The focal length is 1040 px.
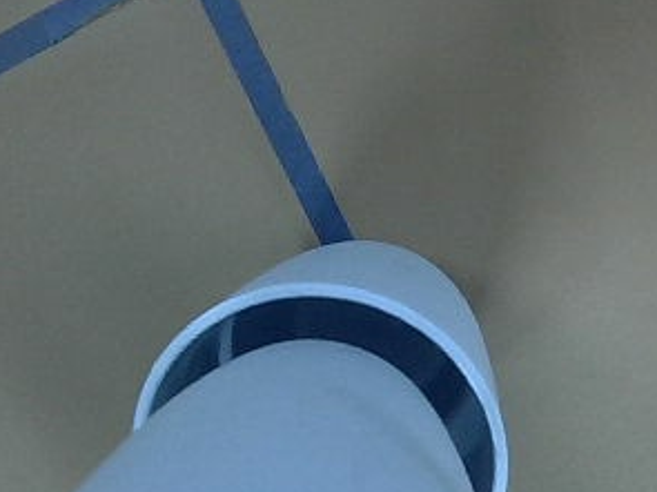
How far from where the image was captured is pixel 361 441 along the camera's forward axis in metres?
0.16

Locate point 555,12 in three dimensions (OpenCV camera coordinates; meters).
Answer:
(0.063, -0.065, 0.289)

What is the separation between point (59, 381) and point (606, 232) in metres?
0.18

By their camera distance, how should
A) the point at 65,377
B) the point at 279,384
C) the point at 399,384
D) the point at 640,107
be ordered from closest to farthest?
the point at 279,384 < the point at 399,384 < the point at 640,107 < the point at 65,377

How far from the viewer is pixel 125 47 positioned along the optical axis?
1.025 ft

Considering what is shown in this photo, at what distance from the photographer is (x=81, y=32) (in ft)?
1.03

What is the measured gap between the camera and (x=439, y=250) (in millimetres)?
308

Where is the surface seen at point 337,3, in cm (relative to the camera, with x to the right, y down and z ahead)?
(0.3, -6.8, 29.9)

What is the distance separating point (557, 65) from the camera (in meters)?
0.29

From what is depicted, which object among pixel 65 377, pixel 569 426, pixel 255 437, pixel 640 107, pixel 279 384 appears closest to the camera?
pixel 255 437

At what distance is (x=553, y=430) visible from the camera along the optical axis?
314 mm

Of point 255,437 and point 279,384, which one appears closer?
point 255,437

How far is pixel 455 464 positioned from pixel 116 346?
0.17 metres

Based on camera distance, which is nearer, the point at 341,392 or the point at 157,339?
the point at 341,392

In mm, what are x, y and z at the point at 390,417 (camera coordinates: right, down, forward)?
(11, 30, 178)

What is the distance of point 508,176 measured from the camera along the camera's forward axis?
30.0 cm

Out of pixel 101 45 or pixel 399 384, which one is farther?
pixel 101 45

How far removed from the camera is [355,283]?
0.733 feet

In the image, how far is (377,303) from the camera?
21.3 centimetres

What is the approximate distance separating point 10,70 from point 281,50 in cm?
8.2

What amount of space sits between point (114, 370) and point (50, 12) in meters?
0.11

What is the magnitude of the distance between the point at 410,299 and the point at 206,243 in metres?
0.11

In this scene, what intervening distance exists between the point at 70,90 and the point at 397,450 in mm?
193
